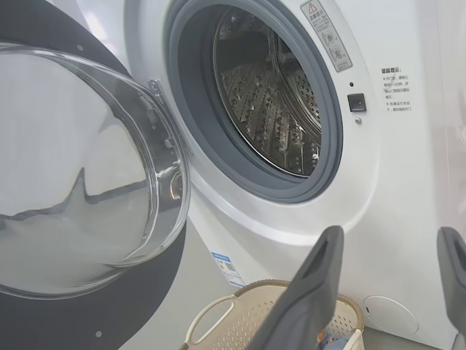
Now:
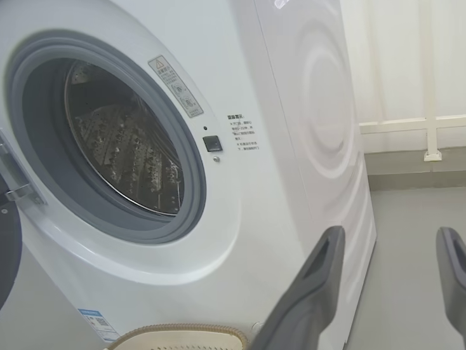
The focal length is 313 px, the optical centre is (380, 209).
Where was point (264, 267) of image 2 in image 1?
[390, 242]
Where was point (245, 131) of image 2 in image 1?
[398, 88]
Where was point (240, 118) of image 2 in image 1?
[396, 72]
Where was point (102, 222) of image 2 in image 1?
[239, 176]
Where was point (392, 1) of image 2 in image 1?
out of view
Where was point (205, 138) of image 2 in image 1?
[349, 96]
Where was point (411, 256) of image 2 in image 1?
out of view
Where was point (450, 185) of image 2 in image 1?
out of view
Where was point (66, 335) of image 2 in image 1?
[199, 272]
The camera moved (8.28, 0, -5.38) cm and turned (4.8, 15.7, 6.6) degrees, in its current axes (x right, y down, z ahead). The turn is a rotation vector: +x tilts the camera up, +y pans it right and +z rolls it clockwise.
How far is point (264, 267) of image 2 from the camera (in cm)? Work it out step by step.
In image 1: (390, 242)
Lens distortion: small
Corrected for the turn = (390, 242) rotated by (-4.8, -15.7, -6.6) degrees = (308, 274)
Parallax in x = 308 - 264 = 44 px
Pixels from centre = 308 - 380 = -72 px
Depth = (focal length · move right - pixels from centre · move ahead) / parallax = (313 · 8.28 - (-72) · (-5.38)) / 44 = (2591.64 - 387.36) / 44 = 2204.28 / 44 = 50.1 cm
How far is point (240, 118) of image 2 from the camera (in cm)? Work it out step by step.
In image 1: (396, 72)
Lens distortion: small
Corrected for the turn = (396, 72) rotated by (-4.8, -15.7, -6.6) degrees = (296, 103)
Parallax in x = 296 - 240 = 56 px
Pixels from centre = 296 - 380 = -84 px
Depth = (focal length · move right - pixels from centre · move ahead) / parallax = (313 · 8.28 - (-84) · (-5.38)) / 56 = (2591.64 - 451.92) / 56 = 2139.72 / 56 = 38.2 cm
